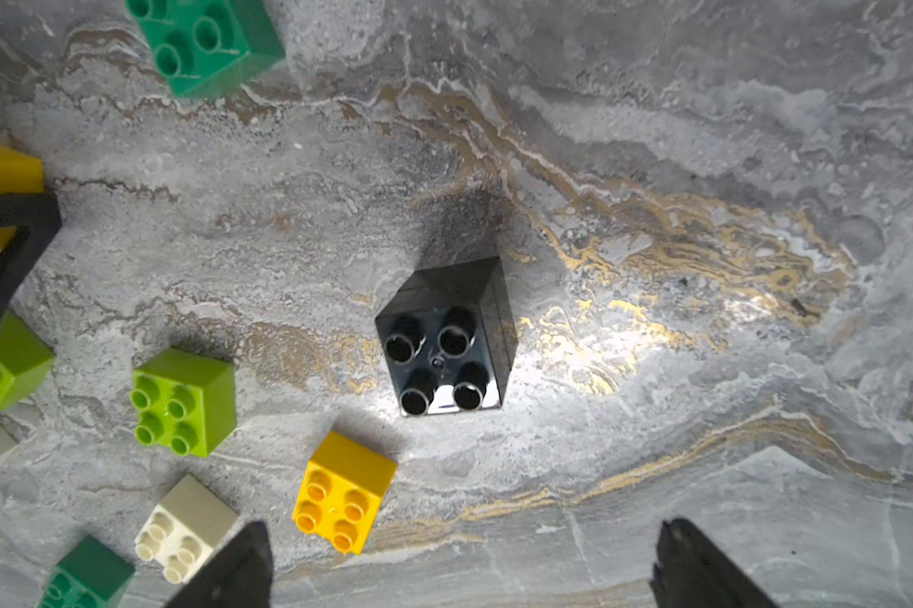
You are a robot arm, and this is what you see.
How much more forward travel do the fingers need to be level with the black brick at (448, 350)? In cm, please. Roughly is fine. 5 centimeters
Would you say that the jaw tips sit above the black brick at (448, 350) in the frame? no
